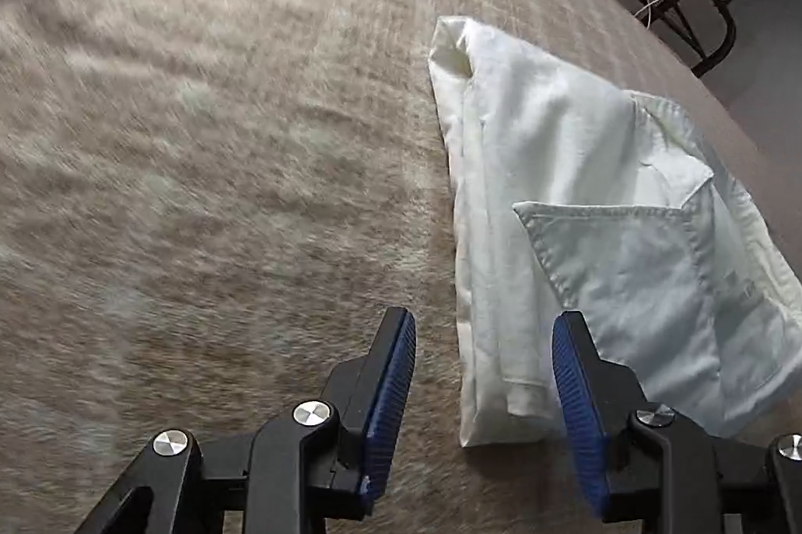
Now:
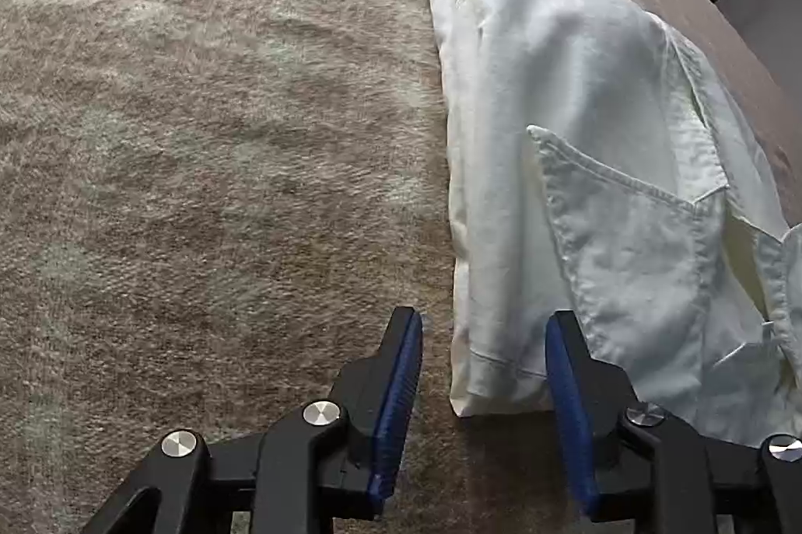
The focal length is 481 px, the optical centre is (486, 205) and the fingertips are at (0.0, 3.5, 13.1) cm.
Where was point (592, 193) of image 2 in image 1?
[582, 235]
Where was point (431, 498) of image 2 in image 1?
[433, 520]
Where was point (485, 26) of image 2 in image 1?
[486, 118]
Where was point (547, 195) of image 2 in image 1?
[540, 259]
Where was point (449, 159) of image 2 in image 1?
[454, 233]
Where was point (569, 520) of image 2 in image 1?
out of view
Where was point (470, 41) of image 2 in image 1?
[474, 128]
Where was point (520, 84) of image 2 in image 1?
[517, 164]
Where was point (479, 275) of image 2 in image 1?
[481, 333]
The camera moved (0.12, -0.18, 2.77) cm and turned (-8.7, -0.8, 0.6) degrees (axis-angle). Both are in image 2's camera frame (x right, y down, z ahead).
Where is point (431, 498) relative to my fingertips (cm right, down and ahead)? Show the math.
In image 1: (433, 520)
Lens distortion: too large to triangulate
Estimated depth: about 11.8 cm
Right of the camera: about -1.6 cm
Down from the camera: about 8.4 cm
From the fingertips = (right, down, depth) - fingertips = (-1.6, 8.4, 11.8) - (0.0, 3.5, 13.1) = (-1.6, 4.9, -1.3) cm
Between the fingers? no
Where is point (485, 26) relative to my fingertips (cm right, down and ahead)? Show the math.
In image 1: (486, 118)
Lens distortion: too large to triangulate
Estimated depth: about 16.2 cm
Right of the camera: about 0.0 cm
Down from the camera: about -6.4 cm
From the fingertips = (right, down, depth) - fingertips = (0.0, -6.4, 16.2) - (0.0, 3.5, 13.1) = (0.0, -9.9, 3.1) cm
Between the fingers? no
